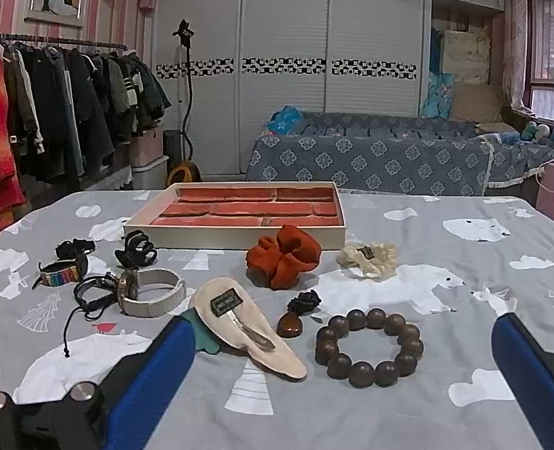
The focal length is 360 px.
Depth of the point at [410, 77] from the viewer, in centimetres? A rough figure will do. That's 340cm.
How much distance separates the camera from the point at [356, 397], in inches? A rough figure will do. Looks like 10in.
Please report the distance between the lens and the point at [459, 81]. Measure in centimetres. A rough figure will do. Close to 339cm.
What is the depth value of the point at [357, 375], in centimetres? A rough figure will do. Approximately 25cm.
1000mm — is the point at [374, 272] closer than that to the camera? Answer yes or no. Yes
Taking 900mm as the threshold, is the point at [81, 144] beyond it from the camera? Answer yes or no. Yes
